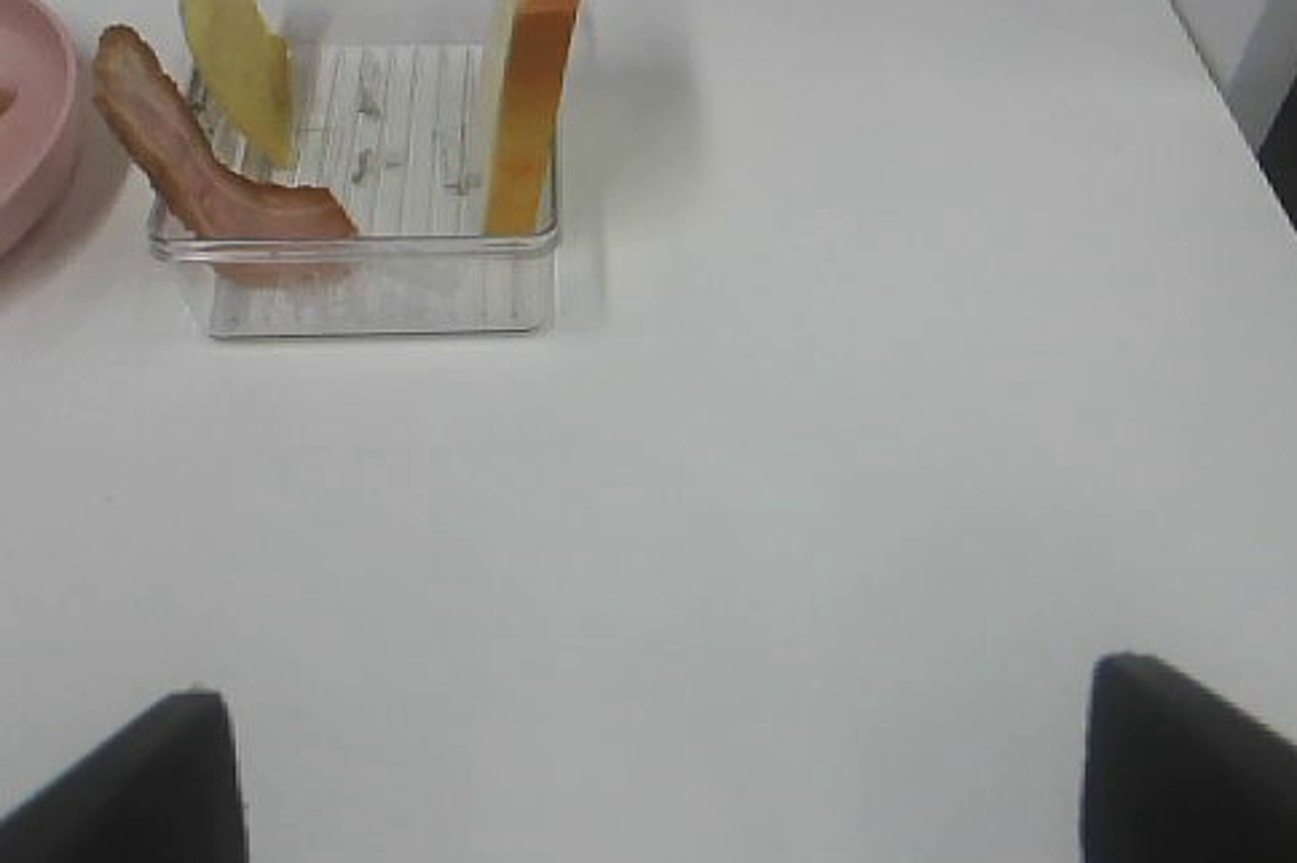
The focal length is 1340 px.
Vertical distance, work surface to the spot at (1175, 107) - 0.0 cm
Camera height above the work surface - 34.8 cm
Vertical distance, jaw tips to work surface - 23.5 cm
